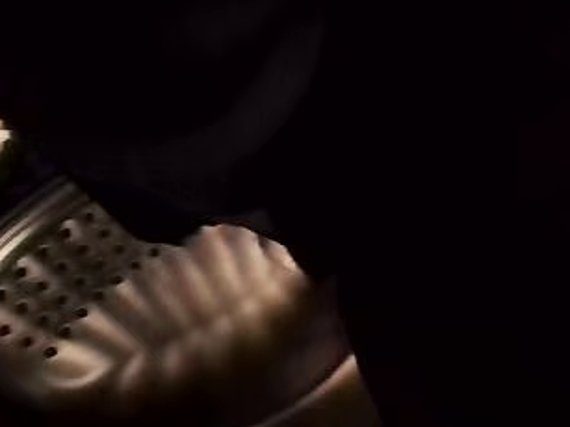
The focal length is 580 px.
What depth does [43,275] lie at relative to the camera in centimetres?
42.3

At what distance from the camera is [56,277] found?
42.4cm

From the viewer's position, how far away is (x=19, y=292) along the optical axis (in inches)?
16.40

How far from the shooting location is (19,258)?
0.414 meters

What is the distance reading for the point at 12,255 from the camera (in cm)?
41.3

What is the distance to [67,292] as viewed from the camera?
0.424m

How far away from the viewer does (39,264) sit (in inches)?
16.48

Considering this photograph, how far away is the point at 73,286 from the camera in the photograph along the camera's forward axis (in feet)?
1.395
